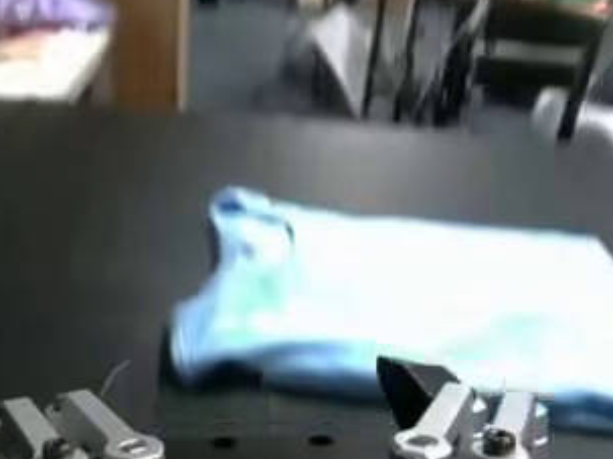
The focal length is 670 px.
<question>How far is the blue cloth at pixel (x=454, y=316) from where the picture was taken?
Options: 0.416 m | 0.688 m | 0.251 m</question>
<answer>0.416 m</answer>
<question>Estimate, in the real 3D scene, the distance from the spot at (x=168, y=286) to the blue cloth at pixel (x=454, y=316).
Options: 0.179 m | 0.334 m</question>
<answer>0.179 m</answer>
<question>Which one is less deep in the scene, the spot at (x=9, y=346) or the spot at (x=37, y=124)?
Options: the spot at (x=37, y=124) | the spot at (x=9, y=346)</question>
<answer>the spot at (x=9, y=346)</answer>
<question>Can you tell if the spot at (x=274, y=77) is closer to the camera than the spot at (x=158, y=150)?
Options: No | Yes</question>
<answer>No</answer>
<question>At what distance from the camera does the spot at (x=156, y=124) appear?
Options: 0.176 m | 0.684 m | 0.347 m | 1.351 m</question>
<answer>0.684 m</answer>
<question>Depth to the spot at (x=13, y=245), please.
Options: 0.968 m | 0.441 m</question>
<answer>0.441 m</answer>
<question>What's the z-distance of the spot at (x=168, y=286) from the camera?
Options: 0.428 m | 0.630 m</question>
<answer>0.428 m</answer>
